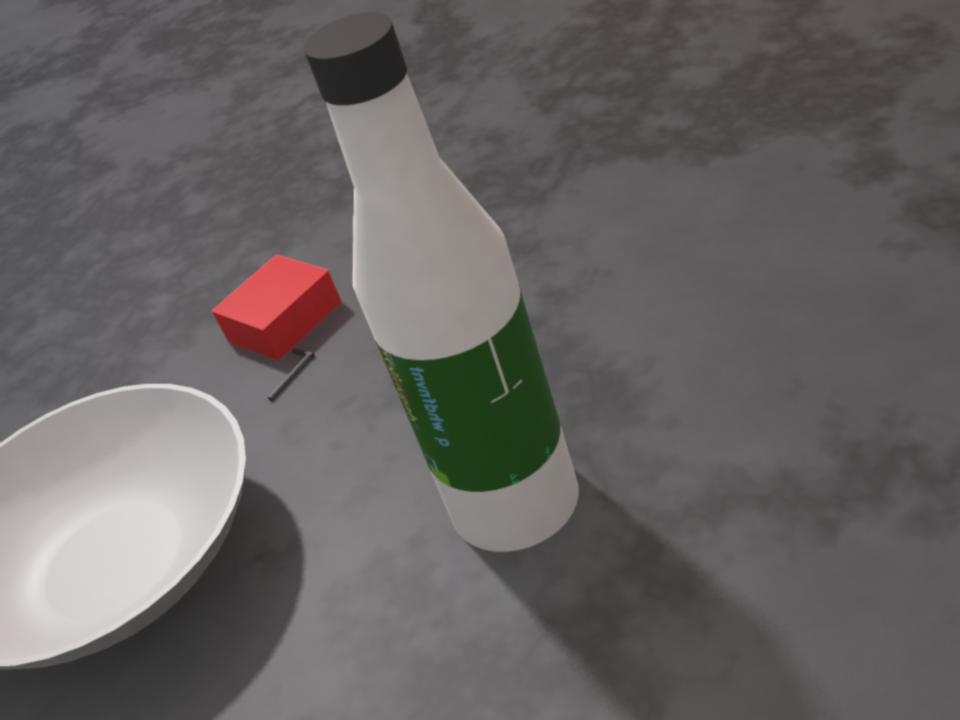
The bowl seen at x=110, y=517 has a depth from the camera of 56.2 cm.
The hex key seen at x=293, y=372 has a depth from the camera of 61.3 cm.
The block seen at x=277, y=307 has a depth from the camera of 62.6 cm.
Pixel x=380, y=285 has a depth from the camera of 39.8 cm.
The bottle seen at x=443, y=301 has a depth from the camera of 39.5 cm.
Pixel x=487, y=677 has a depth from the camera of 44.1 cm.
